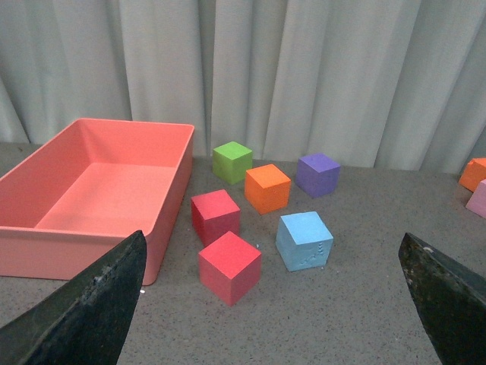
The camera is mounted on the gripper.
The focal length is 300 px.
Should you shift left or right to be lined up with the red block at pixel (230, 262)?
Left
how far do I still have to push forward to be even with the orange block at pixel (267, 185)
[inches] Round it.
15 inches
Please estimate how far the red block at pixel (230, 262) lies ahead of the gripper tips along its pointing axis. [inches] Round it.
8 inches
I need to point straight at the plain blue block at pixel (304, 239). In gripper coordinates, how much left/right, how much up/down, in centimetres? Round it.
Right 8 centimetres / down 21 centimetres
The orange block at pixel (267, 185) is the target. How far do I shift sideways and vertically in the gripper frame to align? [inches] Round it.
Right 1 inch / down 8 inches
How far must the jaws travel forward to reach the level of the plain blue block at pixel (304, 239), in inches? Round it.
10 inches
